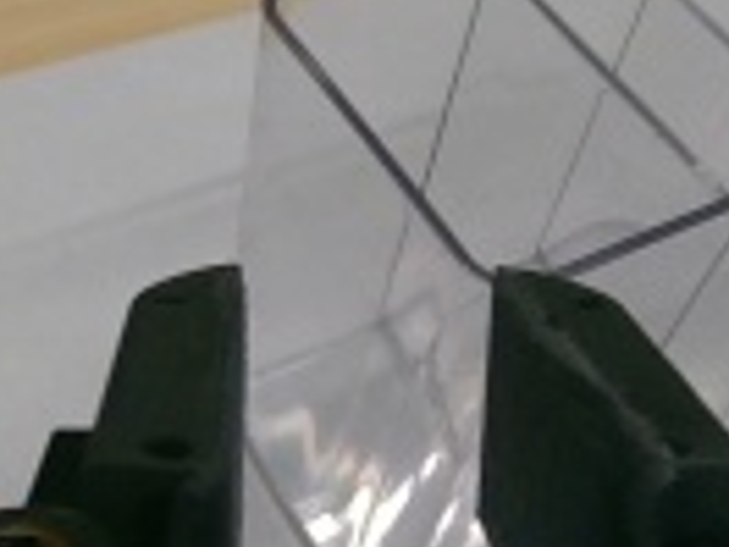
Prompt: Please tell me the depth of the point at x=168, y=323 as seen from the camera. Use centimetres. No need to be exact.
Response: 10 cm

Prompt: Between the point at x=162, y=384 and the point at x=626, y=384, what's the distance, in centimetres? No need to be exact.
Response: 3 cm

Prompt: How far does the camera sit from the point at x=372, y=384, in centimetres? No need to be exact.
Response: 18 cm

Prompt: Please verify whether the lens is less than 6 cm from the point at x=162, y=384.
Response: no

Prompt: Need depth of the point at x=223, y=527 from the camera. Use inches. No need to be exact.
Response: 3 in

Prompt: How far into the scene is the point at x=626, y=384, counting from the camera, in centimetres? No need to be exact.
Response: 9 cm

